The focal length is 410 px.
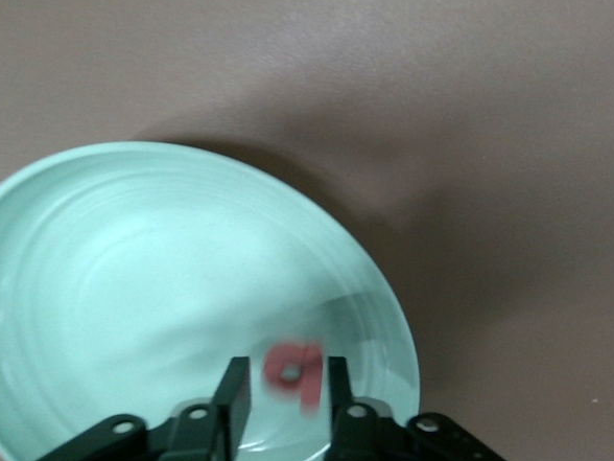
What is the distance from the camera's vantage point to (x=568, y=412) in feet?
0.585

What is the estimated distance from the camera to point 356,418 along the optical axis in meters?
0.114

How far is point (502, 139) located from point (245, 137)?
9.5cm

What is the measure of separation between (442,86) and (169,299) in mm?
138

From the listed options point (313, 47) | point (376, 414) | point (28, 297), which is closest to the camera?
point (376, 414)

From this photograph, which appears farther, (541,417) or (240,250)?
(541,417)

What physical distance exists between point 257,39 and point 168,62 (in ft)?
0.113

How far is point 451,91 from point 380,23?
34mm

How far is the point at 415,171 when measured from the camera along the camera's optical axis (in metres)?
0.152

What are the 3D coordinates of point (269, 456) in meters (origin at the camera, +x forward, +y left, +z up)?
(0.194, 0.018, -0.108)

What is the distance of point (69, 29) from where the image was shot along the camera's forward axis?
0.149 metres

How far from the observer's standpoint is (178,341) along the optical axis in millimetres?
182

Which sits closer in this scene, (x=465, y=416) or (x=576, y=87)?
(x=576, y=87)

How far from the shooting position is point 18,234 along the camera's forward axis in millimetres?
162

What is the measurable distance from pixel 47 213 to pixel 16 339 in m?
0.065

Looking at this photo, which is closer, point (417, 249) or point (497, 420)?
point (417, 249)

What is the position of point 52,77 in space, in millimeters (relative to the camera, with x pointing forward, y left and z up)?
(155, 98, 59)

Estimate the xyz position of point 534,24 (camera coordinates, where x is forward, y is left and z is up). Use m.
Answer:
(0.132, -0.076, 0.069)

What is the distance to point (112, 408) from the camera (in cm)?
19.7

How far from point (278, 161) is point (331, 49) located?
0.044 meters

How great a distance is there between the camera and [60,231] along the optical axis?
0.542 ft

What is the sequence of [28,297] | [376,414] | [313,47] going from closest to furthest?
[376,414] → [313,47] → [28,297]

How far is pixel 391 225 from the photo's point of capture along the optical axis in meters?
0.159
